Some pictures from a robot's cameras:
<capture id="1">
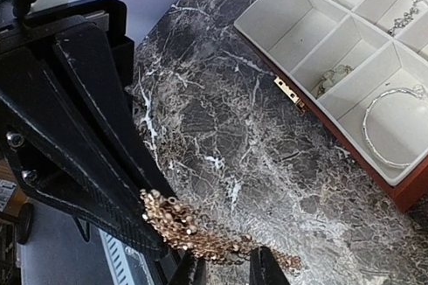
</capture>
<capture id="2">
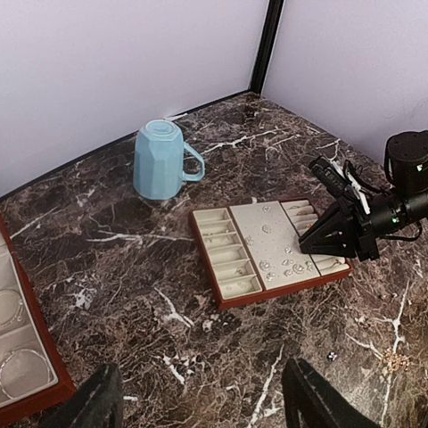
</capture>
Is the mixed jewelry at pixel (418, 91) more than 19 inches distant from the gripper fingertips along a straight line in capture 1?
Nope
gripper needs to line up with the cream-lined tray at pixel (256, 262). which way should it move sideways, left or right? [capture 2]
Right
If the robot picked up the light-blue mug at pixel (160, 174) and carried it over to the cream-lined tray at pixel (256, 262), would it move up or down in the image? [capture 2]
Down
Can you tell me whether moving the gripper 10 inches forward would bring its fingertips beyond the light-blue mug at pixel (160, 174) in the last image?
Nope
